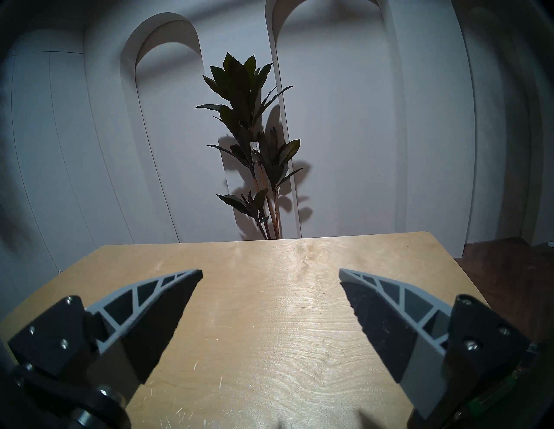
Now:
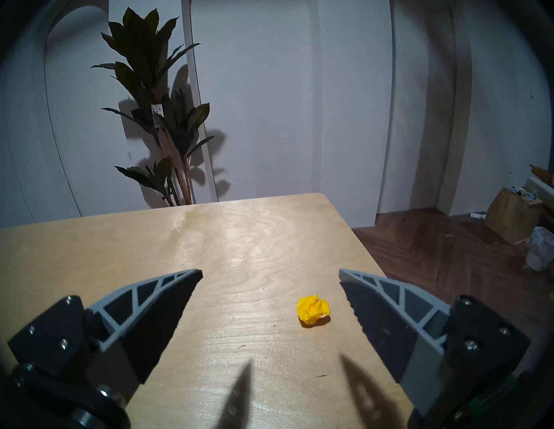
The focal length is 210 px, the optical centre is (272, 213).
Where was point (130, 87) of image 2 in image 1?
[232, 126]
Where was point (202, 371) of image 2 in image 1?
[366, 377]
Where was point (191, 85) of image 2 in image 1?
[283, 123]
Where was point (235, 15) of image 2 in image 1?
[319, 54]
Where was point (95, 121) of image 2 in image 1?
[195, 153]
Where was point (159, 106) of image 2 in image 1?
[256, 143]
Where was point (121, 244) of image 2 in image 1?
[259, 269]
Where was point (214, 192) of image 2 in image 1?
[297, 218]
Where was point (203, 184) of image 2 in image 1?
[289, 211]
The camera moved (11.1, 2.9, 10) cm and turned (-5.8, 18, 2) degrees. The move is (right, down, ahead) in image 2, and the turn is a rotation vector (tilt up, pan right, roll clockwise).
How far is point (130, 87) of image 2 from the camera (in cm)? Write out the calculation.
Match in image 1: (232, 126)
Lens distortion: too large to triangulate
Depth by eye ≈ 94.3 cm
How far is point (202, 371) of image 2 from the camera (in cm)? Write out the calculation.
Match in image 1: (366, 377)
Lens distortion: too large to triangulate
Depth by eye ≈ 17.9 cm
